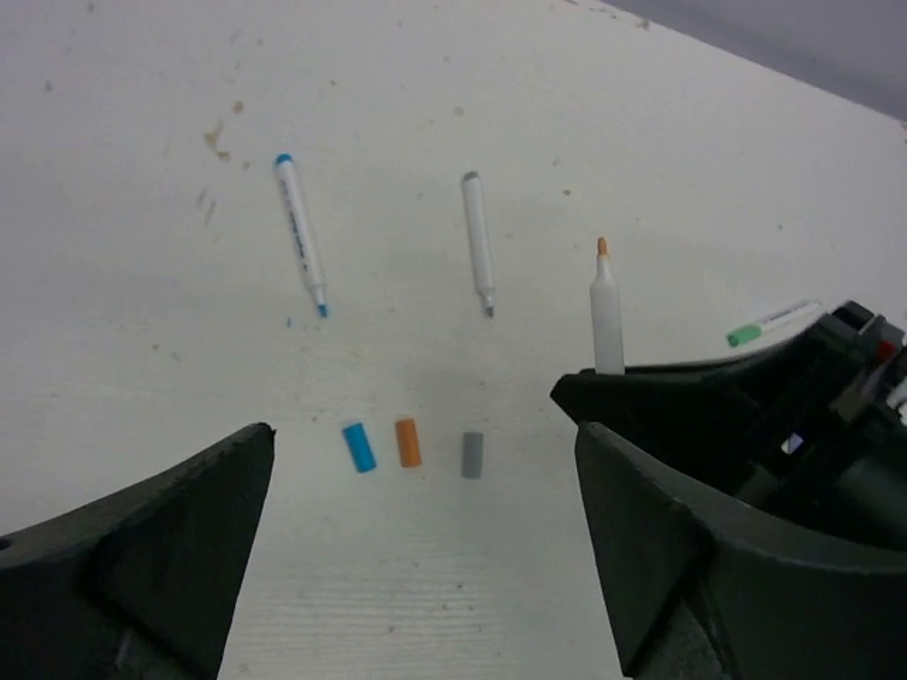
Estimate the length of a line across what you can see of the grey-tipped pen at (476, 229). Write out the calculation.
Real size ≈ 11.1 cm
Edges: (469, 172), (488, 316)
Size in pixels = √((488 − 469)² + (316 − 172)²) = 145 px
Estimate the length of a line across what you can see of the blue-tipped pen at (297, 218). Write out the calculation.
Real size ≈ 11.3 cm
Edges: (281, 153), (323, 316)
Size in pixels = √((323 − 281)² + (316 − 153)²) = 168 px
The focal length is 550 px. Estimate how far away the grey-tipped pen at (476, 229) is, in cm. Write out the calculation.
Depth = focal length × real size / size in pixels = 550 × 11.1 / 145 = 42.1 cm
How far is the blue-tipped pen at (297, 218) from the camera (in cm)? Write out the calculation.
Depth = focal length × real size / size in pixels = 550 × 11.3 / 168 = 37.0 cm
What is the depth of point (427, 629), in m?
0.348
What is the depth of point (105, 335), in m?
0.315
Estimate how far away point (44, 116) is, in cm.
32.6
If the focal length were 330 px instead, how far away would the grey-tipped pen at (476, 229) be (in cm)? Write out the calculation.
Depth = focal length × real size / size in pixels = 330 × 11.1 / 145 = 25.3 cm
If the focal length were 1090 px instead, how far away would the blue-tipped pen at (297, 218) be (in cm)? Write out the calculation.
Depth = focal length × real size / size in pixels = 1090 × 11.3 / 168 = 73.3 cm
